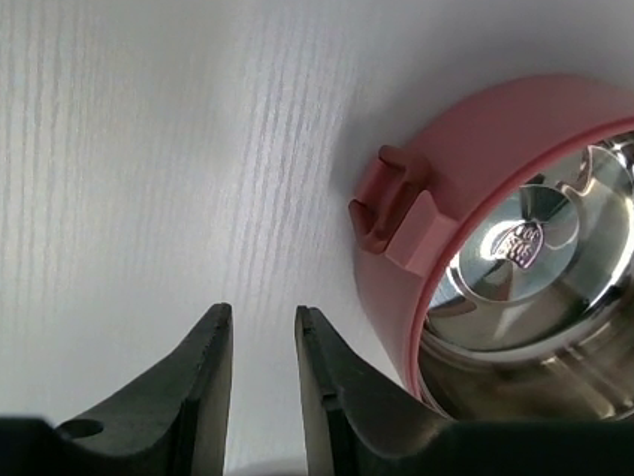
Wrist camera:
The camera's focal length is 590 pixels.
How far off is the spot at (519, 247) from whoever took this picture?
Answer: 0.253 m.
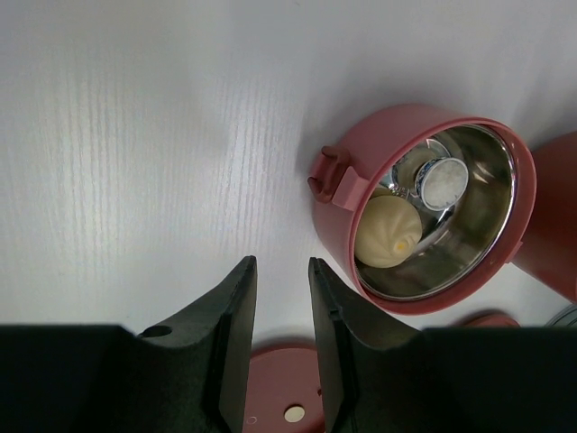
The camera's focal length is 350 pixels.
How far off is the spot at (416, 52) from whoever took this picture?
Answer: 0.243 m.
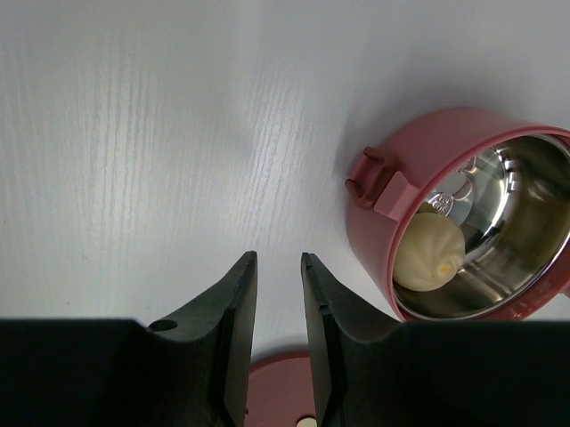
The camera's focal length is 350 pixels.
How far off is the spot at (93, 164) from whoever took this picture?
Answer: 0.200 m.
